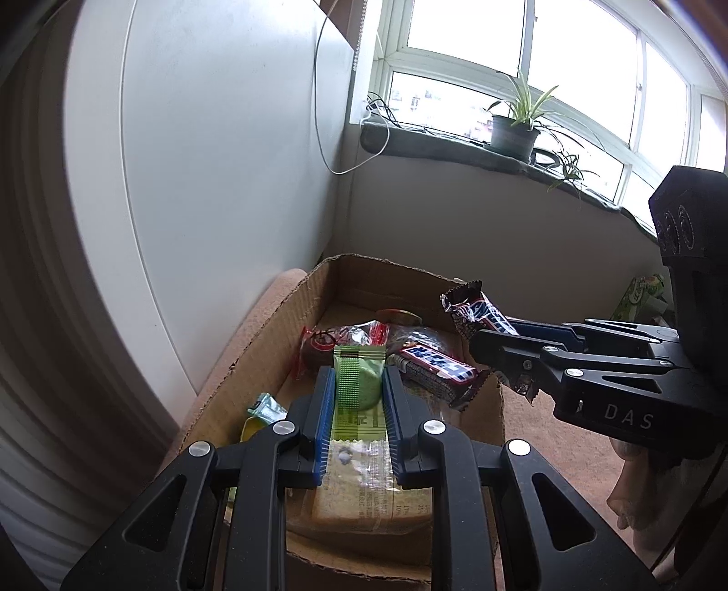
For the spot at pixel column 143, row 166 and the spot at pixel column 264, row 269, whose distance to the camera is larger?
spot at pixel column 264, row 269
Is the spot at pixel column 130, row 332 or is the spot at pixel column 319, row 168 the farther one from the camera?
spot at pixel column 319, row 168
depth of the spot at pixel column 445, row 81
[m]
1.00
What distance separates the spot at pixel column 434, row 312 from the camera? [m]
0.30
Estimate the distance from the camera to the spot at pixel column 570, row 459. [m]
0.18
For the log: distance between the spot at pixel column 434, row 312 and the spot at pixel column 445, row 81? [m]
1.34
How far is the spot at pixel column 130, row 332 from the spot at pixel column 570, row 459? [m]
0.36
